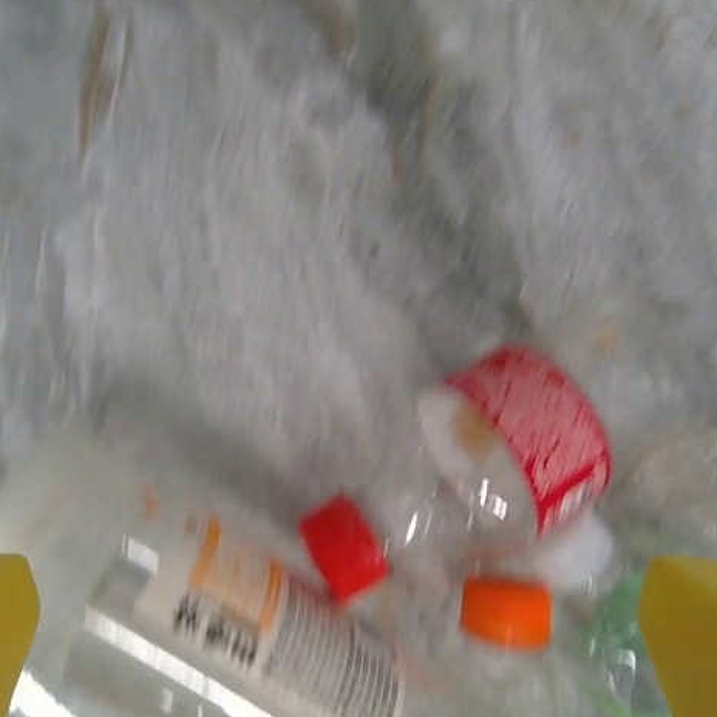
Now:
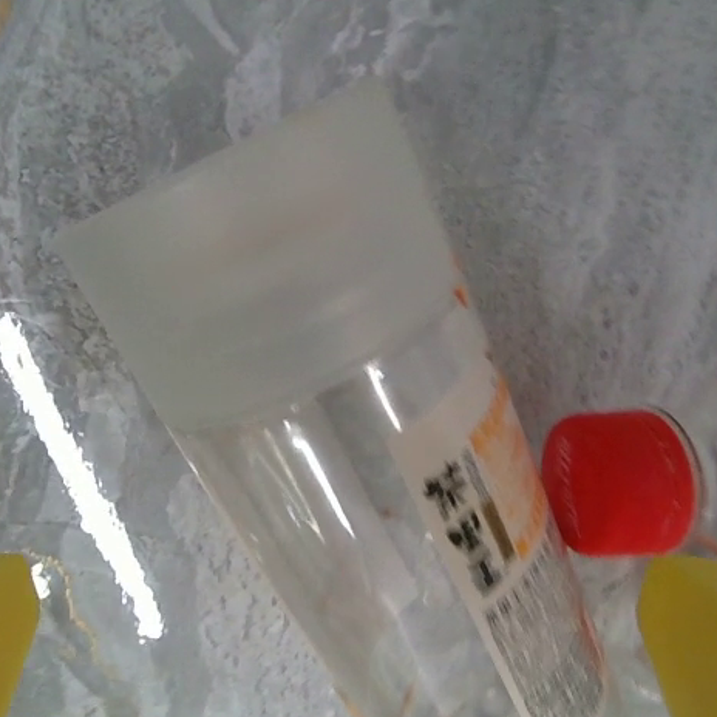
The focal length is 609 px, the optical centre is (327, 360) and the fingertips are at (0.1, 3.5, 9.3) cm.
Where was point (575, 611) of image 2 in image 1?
[345, 635]
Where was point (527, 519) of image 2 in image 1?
[264, 600]
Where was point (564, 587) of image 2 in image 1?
[327, 624]
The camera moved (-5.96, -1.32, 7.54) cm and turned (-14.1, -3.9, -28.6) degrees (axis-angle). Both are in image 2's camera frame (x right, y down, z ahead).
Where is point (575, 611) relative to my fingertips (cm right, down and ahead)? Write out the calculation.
In image 1: (345, 635)
Lens distortion: small
Corrected for the turn = (345, 635) rotated by (14.1, 3.9, 28.6) degrees = (293, 462)
Shift in x = 293 - 575 = -282 px
Pixels from centre = 293 - 327 = -34 px
Depth = (focal length · move right - pixels from centre · move ahead) / shift = (609 · (-5.96) - (-34) · 7.54) / (-282) = (-3629.64 - (-256.36)) / (-282) = -3373.28 / (-282) = 12.0 cm
Right of the camera = (x - centre x) · depth / focal length = (575 - 327) · 12.0 / 609 = 4.9 cm
Down from the camera = (y - centre y) · depth / focal length = (611 - 360) · 12.0 / 609 = 4.9 cm
From the fingertips = (right, down, depth) - fingertips = (4.9, 4.9, 12.0) - (0.1, 3.5, 9.3) = (4.8, 1.4, 2.7) cm
Between the fingers? no
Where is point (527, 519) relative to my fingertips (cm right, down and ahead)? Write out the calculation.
In image 1: (264, 600)
Lens distortion: small
Corrected for the turn = (264, 600) rotated by (14.1, 3.9, 28.6) degrees = (242, 399)
Shift in x = 242 - 527 = -285 px
Pixels from centre = 242 - 327 = -85 px
Depth = (focal length · move right - pixels from centre · move ahead) / shift = (609 · (-5.96) - (-85) · 7.54) / (-285) = (-3629.64 - (-640.9)) / (-285) = -2988.74 / (-285) = 10.5 cm
Right of the camera = (x - centre x) · depth / focal length = (527 - 327) · 10.5 / 609 = 3.4 cm
Down from the camera = (y - centre y) · depth / focal length = (519 - 360) · 10.5 / 609 = 2.7 cm
From the fingertips = (right, down, depth) - fingertips = (3.4, 2.7, 10.5) - (0.1, 3.5, 9.3) = (3.3, -0.8, 1.2) cm
Between the fingers? maybe
